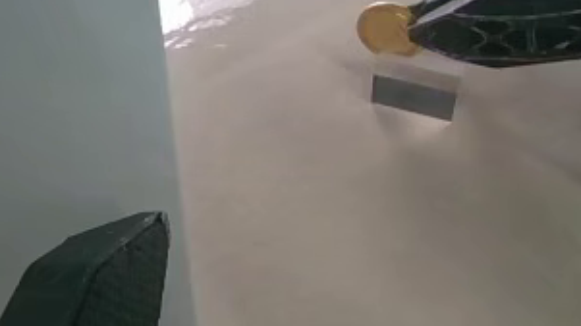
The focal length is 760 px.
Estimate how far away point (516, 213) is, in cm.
21.8
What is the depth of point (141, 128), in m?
0.099
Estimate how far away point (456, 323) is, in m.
0.188
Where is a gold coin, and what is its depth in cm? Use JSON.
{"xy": [383, 26], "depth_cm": 23.7}
